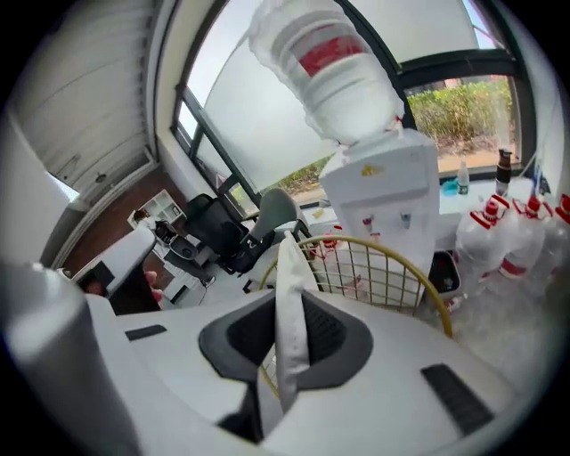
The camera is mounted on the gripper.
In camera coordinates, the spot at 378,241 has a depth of 0.41 metres.
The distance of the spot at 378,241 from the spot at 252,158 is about 1.45 metres.
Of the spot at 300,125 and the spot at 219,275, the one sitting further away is the spot at 219,275.
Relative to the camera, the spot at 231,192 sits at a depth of 2.28 metres.
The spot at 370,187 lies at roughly 0.30 metres from the camera.
